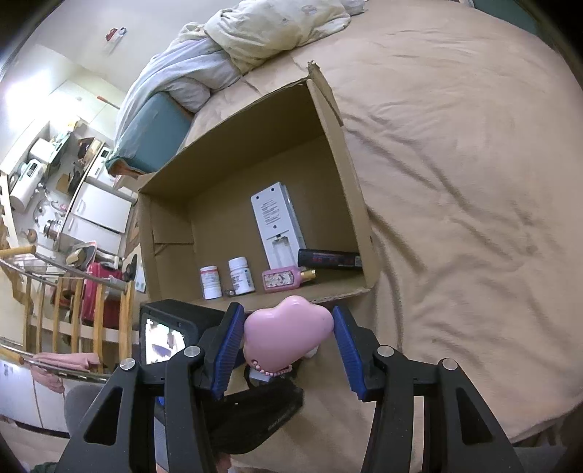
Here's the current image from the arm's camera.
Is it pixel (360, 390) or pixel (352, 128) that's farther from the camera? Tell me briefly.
Pixel (352, 128) is deeper.
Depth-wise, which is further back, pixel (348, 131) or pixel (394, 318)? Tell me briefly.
Farther: pixel (348, 131)
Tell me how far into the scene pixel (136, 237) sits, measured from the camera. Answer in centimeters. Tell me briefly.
Around 193.4 centimeters.
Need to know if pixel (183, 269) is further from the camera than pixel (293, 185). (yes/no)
Yes.
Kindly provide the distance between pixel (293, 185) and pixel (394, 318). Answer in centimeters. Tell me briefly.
They're about 19.2 centimeters apart.
